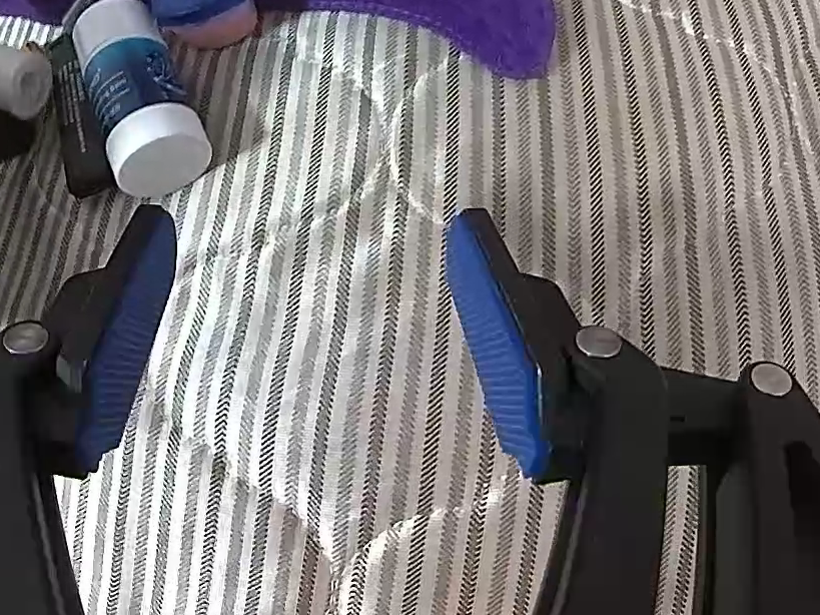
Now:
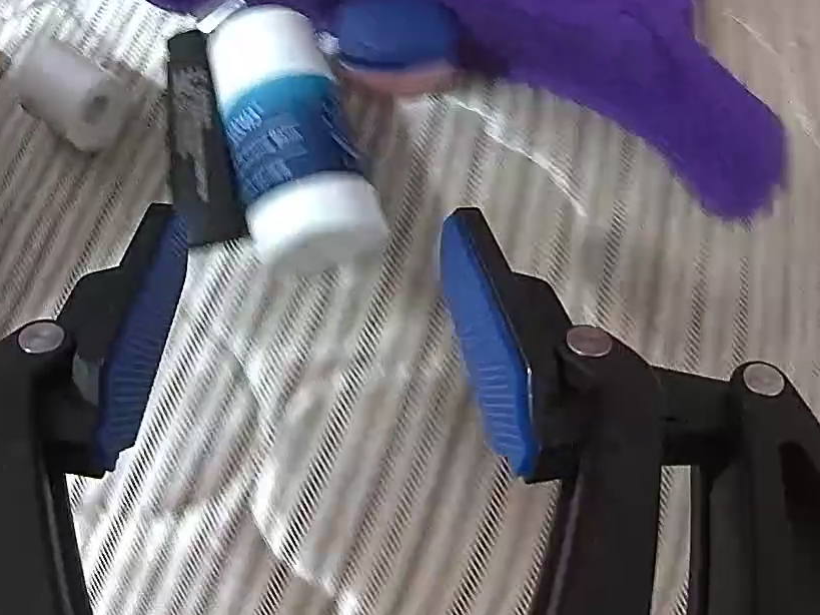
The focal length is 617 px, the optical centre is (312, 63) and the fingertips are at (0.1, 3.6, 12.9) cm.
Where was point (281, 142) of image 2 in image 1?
[116, 90]
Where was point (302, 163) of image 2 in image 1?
[132, 102]
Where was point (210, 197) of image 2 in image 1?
[87, 149]
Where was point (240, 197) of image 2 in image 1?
[102, 142]
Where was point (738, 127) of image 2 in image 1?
[509, 3]
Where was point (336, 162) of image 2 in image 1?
[159, 97]
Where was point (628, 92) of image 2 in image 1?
out of view
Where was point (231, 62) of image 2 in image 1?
[84, 43]
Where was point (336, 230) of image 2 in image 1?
[158, 143]
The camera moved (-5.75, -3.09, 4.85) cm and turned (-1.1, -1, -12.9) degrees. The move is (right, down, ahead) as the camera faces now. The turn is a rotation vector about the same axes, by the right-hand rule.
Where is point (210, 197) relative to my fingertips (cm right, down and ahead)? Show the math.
In image 1: (87, 149)
Lens distortion: too large to triangulate
Depth by eye ~ 18.2 cm
Right of the camera ~ -3.1 cm
Down from the camera ~ 4.1 cm
From the fingertips = (right, down, depth) - fingertips = (-3.1, 4.1, 18.2) - (0.1, 3.6, 12.9) = (-3.2, 0.5, 5.3) cm
Would closing now pinch that exact spot? no
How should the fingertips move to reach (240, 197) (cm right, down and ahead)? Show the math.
In image 1: (102, 142)
Lens distortion: too large to triangulate
Depth by eye ~ 18.4 cm
Right of the camera = (x - centre x) * depth / focal length = (240 - 312) * 18.4 / 617 = -2.1 cm
Down from the camera = (y - centre y) * depth / focal length = (197 - 63) * 18.4 / 617 = 4.0 cm
From the fingertips = (right, down, depth) - fingertips = (-2.1, 4.0, 18.4) - (0.1, 3.6, 12.9) = (-2.2, 0.4, 5.5) cm
Would closing now pinch that exact spot? no
